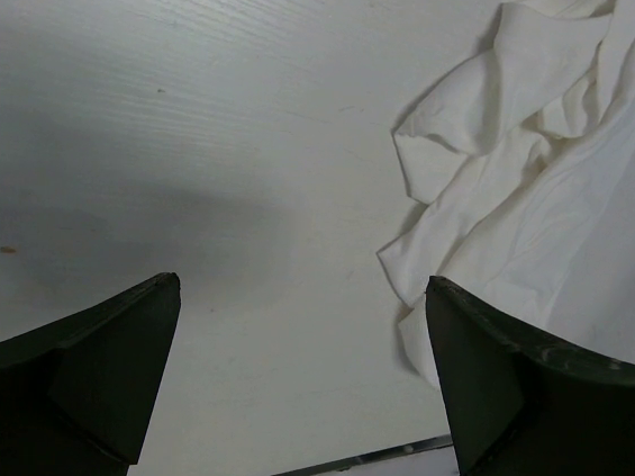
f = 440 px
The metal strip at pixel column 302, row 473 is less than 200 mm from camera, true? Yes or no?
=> no
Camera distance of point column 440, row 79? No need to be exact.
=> 11 in
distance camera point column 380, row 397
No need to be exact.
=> 16 in
